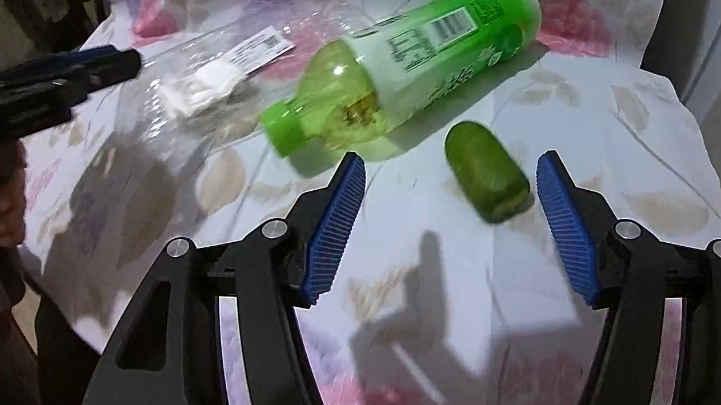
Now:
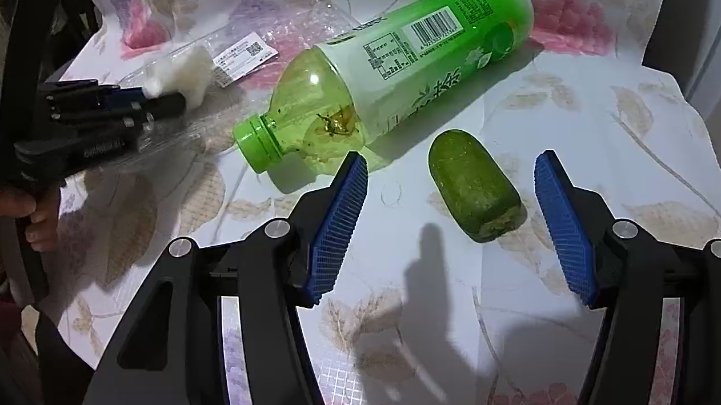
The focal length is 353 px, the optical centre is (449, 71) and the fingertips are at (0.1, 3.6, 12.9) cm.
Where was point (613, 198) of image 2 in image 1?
[612, 189]
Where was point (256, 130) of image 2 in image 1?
[282, 116]
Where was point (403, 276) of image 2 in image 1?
[420, 255]
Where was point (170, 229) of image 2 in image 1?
[189, 212]
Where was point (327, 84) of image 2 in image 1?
[347, 76]
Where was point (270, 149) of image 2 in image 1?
[295, 134]
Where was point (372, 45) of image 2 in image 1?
[396, 40]
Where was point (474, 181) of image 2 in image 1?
[488, 166]
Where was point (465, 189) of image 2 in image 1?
[481, 172]
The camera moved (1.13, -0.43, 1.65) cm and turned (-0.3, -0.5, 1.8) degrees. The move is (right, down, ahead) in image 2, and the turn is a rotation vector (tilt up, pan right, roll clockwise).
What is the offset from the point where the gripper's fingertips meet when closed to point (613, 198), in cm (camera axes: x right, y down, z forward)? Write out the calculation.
In image 1: (612, 189)
Lens distortion: too large to triangulate
Estimated depth ~ 16.4 cm
Right of the camera ~ 8.7 cm
Down from the camera ~ 6.8 cm
From the fingertips = (right, down, depth) - fingertips = (8.7, 6.8, 16.4) - (0.1, 3.6, 12.9) = (8.6, 3.2, 3.5) cm
Is that point where the fingertips would close? no
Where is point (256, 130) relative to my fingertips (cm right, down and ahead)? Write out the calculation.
In image 1: (282, 116)
Lens distortion: too large to triangulate
Estimated depth ~ 16.4 cm
Right of the camera ~ -10.2 cm
Down from the camera ~ 3.1 cm
From the fingertips = (right, down, depth) - fingertips = (-10.2, 3.1, 16.4) - (0.1, 3.6, 12.9) = (-10.3, -0.5, 3.5) cm
Is that point where the fingertips would close? no
